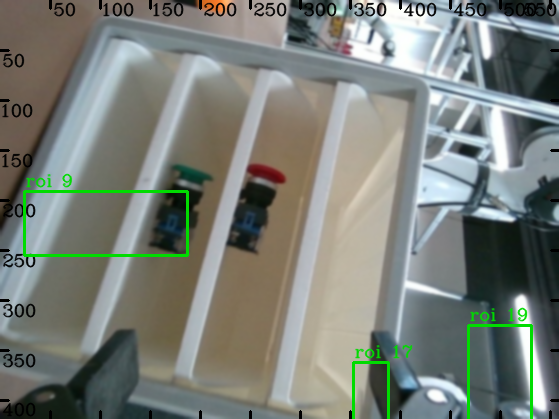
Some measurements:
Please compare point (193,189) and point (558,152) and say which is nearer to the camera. point (193,189)
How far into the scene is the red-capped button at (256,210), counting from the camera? 13.7 in
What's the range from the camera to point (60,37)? 11.7 in
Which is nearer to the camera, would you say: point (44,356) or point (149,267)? point (44,356)
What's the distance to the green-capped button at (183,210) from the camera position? 13.9 in
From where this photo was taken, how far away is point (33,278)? 11.7 in
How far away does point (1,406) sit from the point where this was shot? 13.4 in
